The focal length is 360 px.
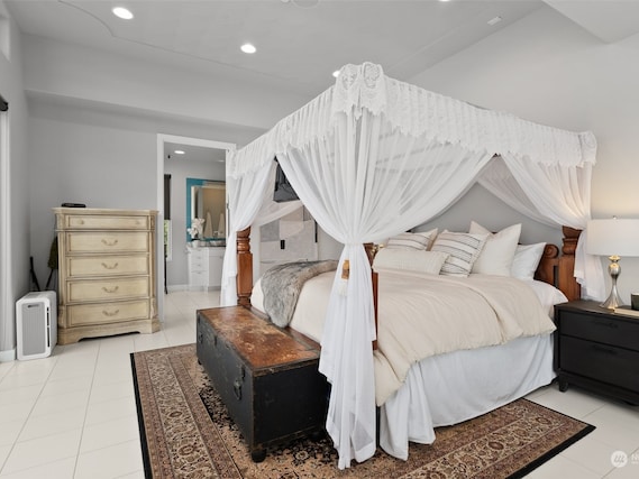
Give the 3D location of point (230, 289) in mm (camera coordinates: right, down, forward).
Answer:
(-836, 478, 3427)

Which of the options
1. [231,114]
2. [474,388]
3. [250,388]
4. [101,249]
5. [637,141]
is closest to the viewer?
[250,388]

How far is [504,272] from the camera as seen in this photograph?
2.91 m

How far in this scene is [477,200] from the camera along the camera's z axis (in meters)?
3.72

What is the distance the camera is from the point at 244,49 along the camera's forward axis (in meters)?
3.92

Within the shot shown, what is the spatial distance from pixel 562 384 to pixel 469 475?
1.36 metres

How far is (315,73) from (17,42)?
298cm

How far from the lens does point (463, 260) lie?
9.82ft

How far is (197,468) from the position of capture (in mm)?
1758

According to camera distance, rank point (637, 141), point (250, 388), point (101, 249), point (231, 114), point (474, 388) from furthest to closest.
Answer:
point (231, 114)
point (101, 249)
point (637, 141)
point (474, 388)
point (250, 388)

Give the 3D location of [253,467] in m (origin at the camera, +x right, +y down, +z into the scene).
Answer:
(-0.32, 1.11, 1.75)

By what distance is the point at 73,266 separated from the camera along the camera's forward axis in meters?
3.84

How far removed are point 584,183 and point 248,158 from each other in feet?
9.07

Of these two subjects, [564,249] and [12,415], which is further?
[564,249]

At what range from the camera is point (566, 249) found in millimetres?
2872

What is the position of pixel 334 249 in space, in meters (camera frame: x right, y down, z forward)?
(0.25, 0.16, 5.87)

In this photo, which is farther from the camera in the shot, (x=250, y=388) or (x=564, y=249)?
(x=564, y=249)

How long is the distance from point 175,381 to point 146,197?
2.73m

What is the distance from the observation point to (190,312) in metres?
5.27

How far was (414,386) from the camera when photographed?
185 centimetres

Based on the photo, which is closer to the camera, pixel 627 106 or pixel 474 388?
pixel 474 388

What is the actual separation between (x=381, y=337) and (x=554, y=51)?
3097 millimetres

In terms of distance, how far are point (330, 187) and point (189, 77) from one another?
3503mm
